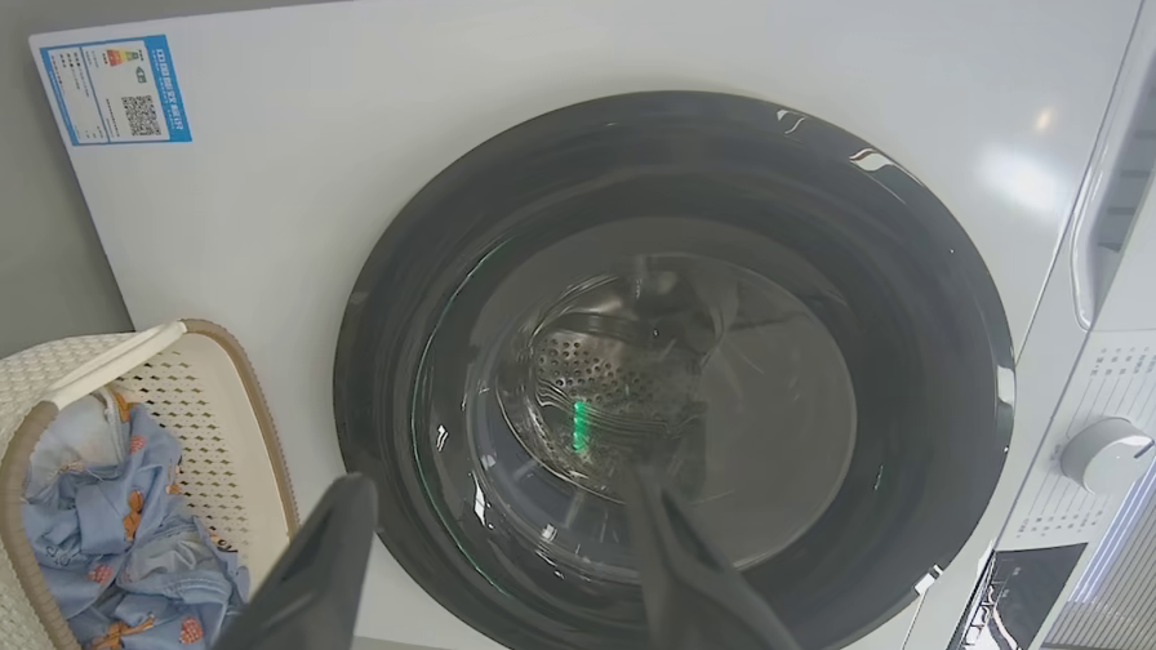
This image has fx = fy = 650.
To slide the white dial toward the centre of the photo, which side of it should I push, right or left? right
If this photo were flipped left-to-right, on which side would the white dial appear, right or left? left
